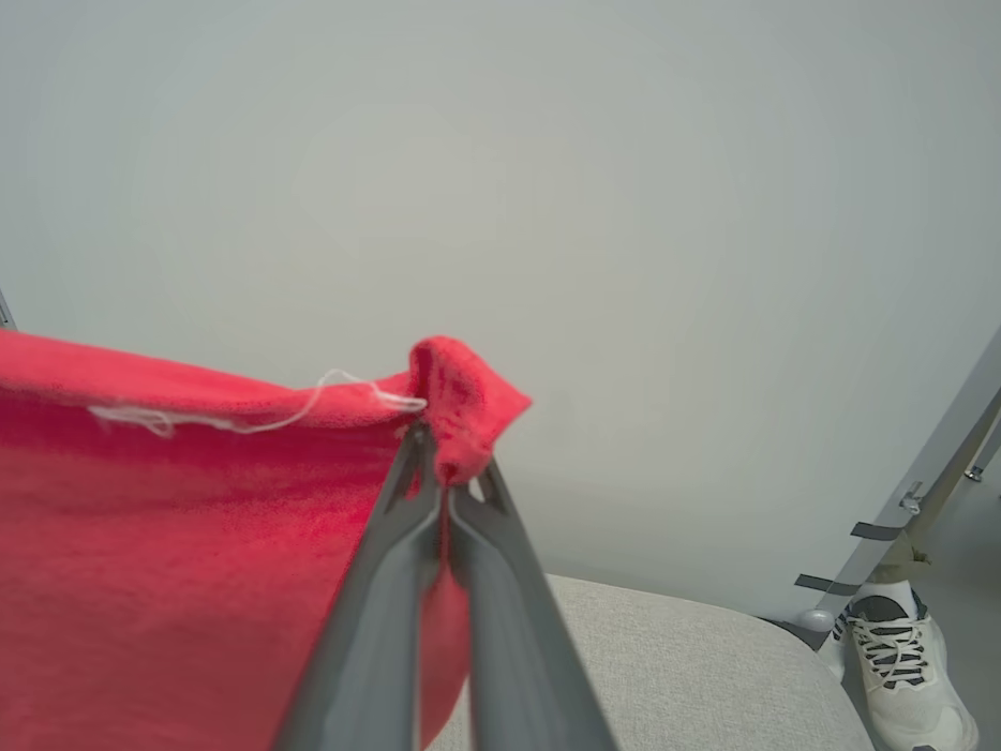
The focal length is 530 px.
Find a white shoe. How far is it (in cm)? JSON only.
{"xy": [905, 676], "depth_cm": 72.0}
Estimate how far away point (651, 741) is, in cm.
37.6
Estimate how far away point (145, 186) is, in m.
0.607
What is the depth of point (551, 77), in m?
0.424
